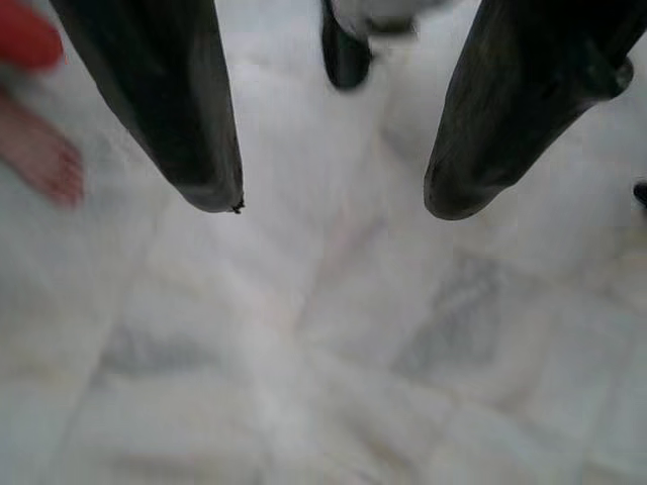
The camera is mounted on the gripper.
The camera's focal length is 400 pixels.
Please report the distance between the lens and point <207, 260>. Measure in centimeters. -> about 63.2 centimeters
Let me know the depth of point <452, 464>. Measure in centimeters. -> about 73.9 centimeters
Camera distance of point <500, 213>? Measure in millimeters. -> about 671 millimeters
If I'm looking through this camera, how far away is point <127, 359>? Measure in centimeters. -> about 65.5 centimeters
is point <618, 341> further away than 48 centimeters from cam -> yes
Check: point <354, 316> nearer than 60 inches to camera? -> yes
